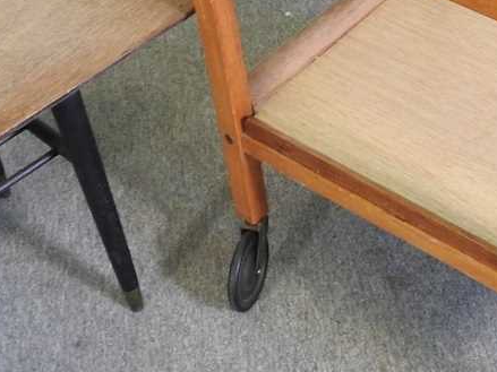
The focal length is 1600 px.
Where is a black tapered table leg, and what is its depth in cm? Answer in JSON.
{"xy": [96, 190], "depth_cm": 163.3}
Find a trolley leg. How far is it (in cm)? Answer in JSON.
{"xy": [216, 37], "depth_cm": 155.7}
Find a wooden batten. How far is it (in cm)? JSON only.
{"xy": [495, 2], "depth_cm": 131.5}
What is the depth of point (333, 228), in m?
1.861
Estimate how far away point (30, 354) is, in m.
1.734
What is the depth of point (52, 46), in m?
1.542
